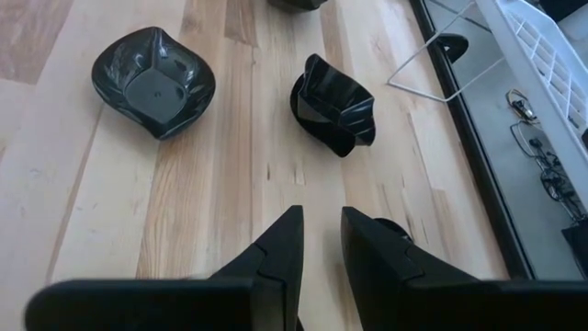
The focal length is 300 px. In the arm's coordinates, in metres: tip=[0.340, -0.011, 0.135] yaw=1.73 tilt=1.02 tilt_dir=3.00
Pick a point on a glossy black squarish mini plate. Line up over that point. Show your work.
Glossy black squarish mini plate: at (153, 82)
Where the gripper would land: (224, 289)
Gap right in the image ≈ -0.087 m
Gap up in the image ≈ 0.150 m
Image right, in the arm's axes = (cos(yaw), sin(yaw)) = (cos(1.73), sin(1.73)) = (-0.159, 0.987)
Image up, in the arm's axes = (-sin(yaw), cos(yaw)) = (-0.987, -0.159)
Move = gap right × image right + gap up × image up = -0.087 × (-0.159, 0.987) + 0.150 × (-0.987, -0.159) = (-0.134, -0.110) m
New position = tip + move = (0.340, -0.011) + (-0.134, -0.110) = (0.206, -0.121) m
Distance to move = √((-0.134)² + (-0.110)²) = 0.173 m
Lined up already (within 0.02 m)? 0.173 ≥ 0.02, so no
